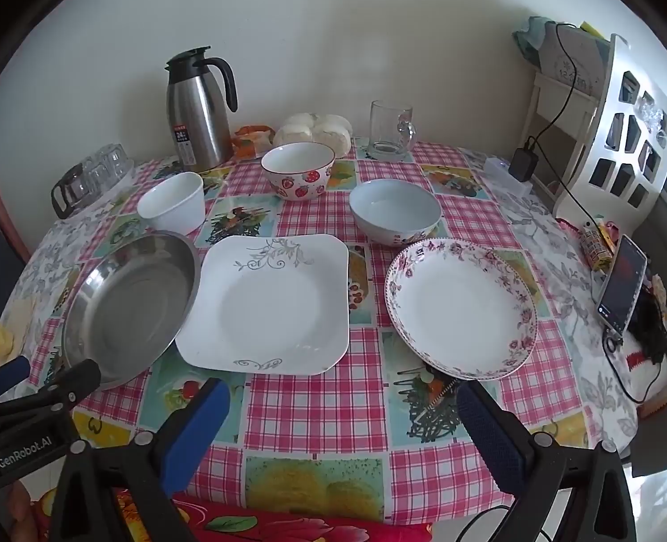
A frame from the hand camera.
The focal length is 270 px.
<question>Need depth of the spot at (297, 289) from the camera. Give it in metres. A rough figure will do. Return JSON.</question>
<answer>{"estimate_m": 0.30}</answer>
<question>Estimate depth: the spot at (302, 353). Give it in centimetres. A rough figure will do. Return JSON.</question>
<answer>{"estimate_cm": 24}</answer>
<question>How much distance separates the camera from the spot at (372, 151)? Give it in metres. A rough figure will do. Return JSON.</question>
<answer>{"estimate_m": 0.53}</answer>
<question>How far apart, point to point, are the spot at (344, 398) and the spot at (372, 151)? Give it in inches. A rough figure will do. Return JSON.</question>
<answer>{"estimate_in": 19}</answer>
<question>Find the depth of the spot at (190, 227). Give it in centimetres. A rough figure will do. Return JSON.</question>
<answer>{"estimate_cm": 38}</answer>
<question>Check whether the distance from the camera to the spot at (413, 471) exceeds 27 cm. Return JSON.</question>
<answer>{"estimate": false}</answer>
